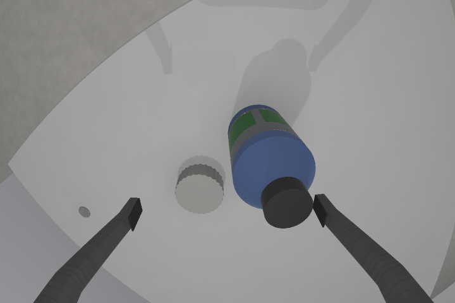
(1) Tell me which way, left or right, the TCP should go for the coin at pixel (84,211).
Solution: left
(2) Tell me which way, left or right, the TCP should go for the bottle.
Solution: right
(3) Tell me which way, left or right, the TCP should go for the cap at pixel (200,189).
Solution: left
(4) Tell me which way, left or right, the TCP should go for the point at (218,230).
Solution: left
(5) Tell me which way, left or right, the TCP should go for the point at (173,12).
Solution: left
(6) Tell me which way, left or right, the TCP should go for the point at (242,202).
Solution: right
